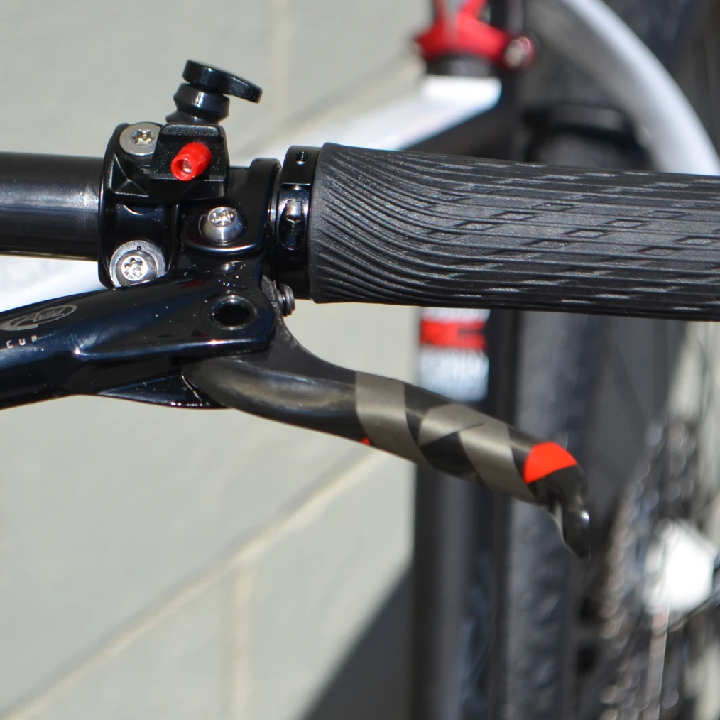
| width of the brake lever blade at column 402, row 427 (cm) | 1.4 |
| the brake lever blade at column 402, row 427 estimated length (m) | 0.083 |
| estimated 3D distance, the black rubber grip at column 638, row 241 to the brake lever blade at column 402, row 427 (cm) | 6.5 |
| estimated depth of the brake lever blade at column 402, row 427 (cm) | 46.5 |
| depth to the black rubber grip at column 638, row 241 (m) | 0.480 |
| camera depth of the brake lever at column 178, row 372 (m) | 0.483 |
